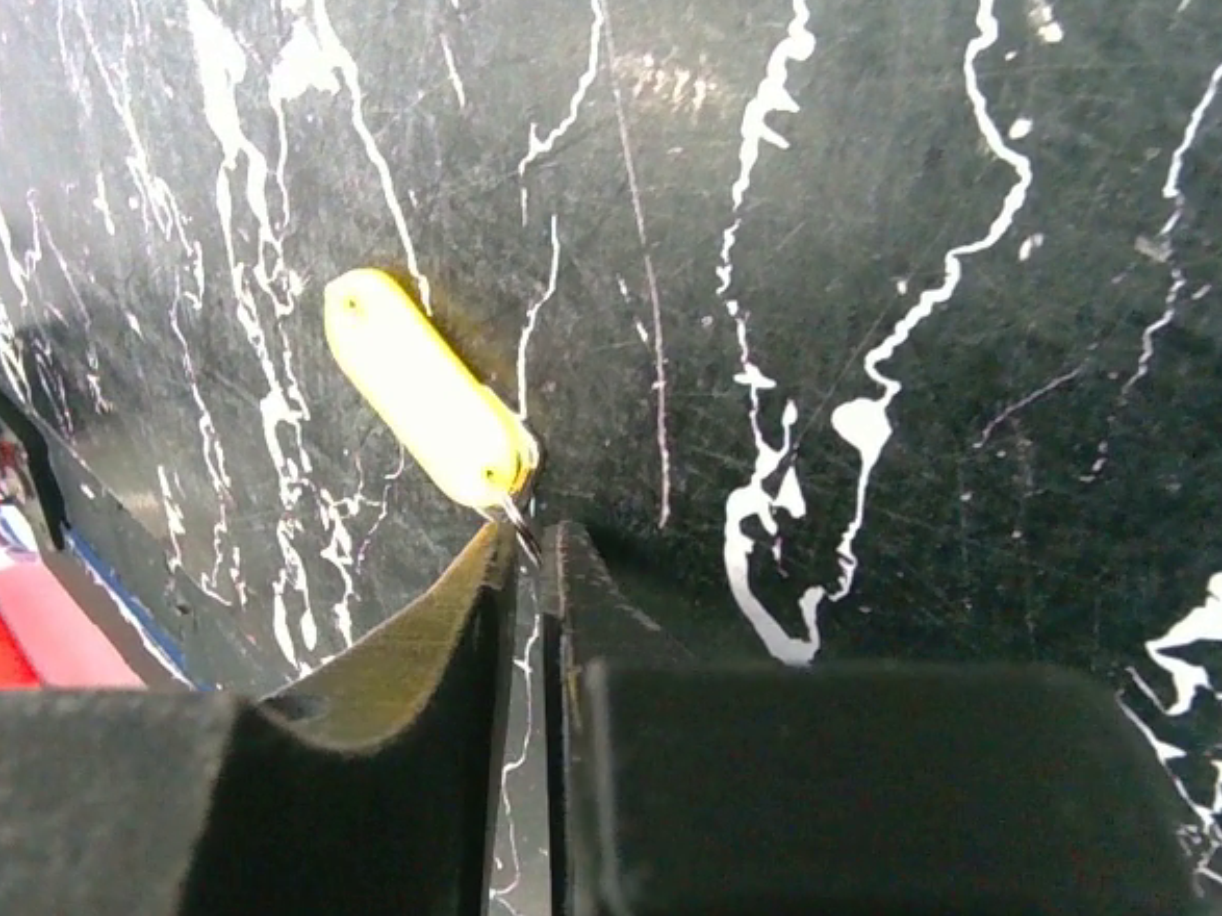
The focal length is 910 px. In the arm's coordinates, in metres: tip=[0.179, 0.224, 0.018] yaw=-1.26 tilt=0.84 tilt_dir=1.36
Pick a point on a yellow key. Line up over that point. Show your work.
Yellow key: at (465, 436)
Going straight down, the gripper lands at: (556, 523)
Gap right in the picture ~ -0.016 m
Gap up in the picture ~ 0.013 m
Picture right, in the arm's axes = (cos(yaw), sin(yaw)) = (cos(-1.26), sin(-1.26)) = (0.306, -0.952)
Picture up, in the arm's axes = (-sin(yaw), cos(yaw)) = (0.952, 0.306)
Move = gap right * picture right + gap up * picture up = -0.016 * (0.306, -0.952) + 0.013 * (0.952, 0.306) = (0.007, 0.019) m
New position = tip + move = (0.179, 0.224) + (0.007, 0.019) = (0.186, 0.243) m
Length of the move = sqrt(0.007**2 + 0.019**2) = 0.02025 m
Lined up to begin with (within 0.02 m)? 0.02025 >= 0.02, so no
